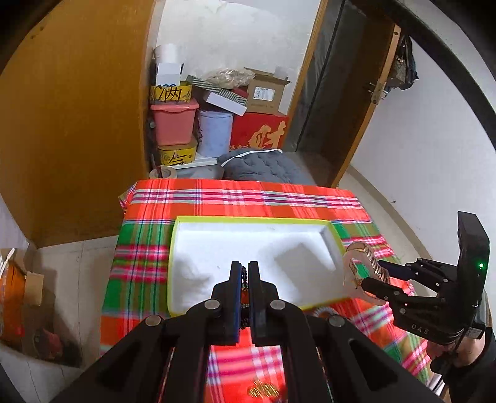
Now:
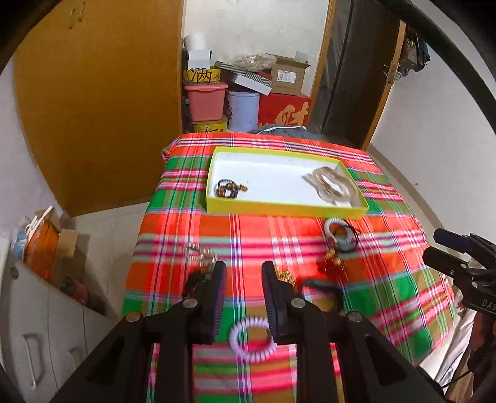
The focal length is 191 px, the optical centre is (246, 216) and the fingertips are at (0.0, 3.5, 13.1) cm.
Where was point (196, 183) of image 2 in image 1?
[156, 271]
